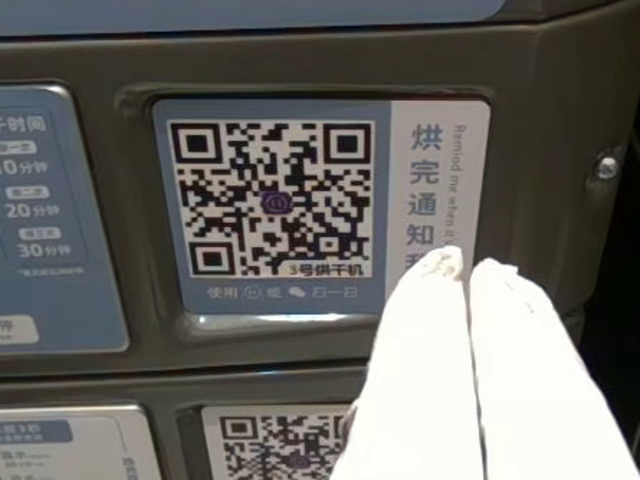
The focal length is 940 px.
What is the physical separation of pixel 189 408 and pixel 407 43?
0.168 m

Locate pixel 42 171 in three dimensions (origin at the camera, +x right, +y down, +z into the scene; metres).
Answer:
(-0.082, -0.020, 0.290)

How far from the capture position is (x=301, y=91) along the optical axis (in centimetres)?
27.7

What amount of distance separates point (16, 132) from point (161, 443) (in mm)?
145

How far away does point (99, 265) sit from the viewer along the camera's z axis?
313mm

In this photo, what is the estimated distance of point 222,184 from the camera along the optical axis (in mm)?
300

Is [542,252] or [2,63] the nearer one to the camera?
[2,63]

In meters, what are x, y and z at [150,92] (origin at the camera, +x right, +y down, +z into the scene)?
(-0.047, -0.041, 0.276)

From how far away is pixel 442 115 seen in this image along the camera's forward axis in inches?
11.22

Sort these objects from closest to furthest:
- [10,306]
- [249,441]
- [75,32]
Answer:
[75,32] < [10,306] < [249,441]

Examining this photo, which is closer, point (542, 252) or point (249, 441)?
point (542, 252)

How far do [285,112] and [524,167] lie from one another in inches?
3.05

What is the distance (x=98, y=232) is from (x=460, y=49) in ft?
0.410

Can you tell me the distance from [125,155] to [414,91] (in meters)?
0.088

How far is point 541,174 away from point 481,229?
1.04 inches

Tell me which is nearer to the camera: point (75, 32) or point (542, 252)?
point (75, 32)

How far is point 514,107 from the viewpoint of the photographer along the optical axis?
0.933ft

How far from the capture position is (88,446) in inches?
14.62

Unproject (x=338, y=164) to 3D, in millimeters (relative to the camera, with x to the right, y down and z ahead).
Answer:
(6, -23, 294)

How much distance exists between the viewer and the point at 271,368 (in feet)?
1.151

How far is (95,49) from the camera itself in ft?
0.876

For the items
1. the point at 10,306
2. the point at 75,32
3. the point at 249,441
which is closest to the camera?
the point at 75,32

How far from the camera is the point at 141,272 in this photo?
12.53 inches
